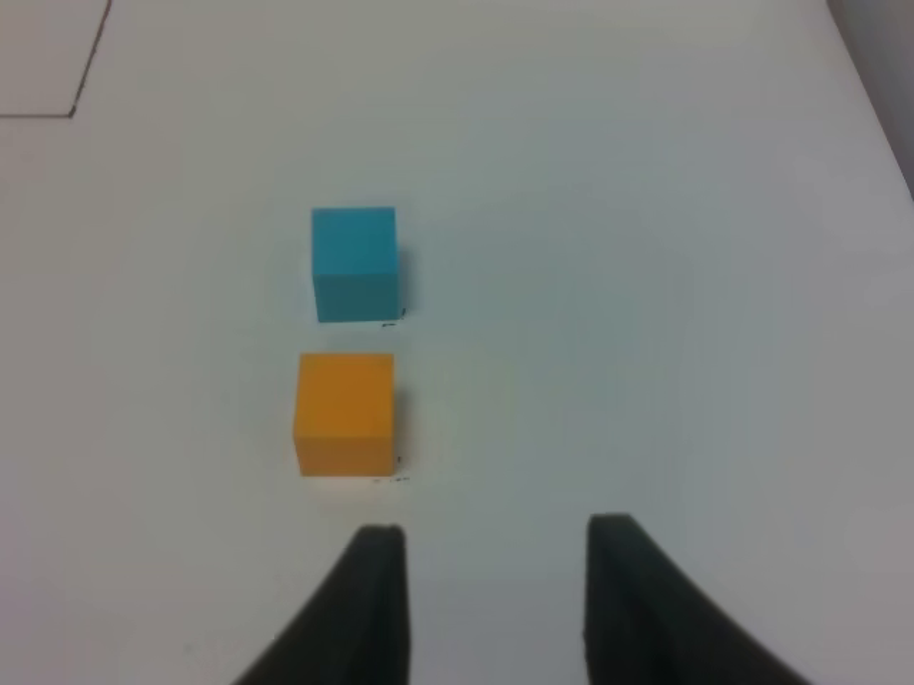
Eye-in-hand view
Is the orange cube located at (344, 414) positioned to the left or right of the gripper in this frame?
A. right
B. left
B. left
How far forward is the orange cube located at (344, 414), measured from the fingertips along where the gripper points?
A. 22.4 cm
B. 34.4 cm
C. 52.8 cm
A. 22.4 cm
